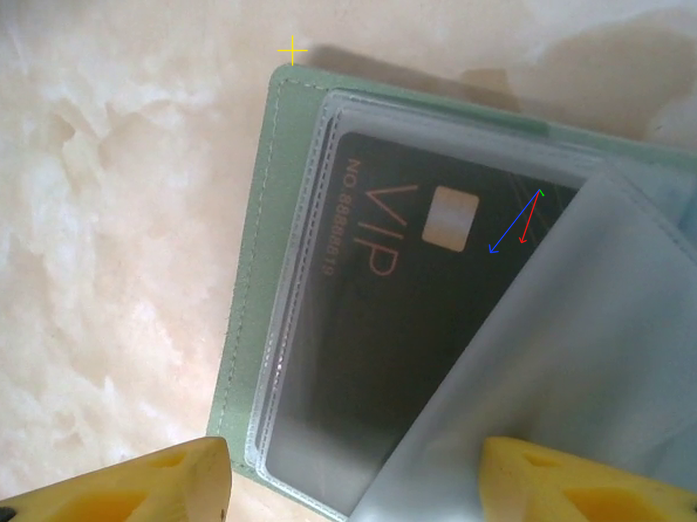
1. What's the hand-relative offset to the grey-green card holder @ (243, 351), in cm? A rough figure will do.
3 centimeters to the left, 1 centimeter up, 3 centimeters forward
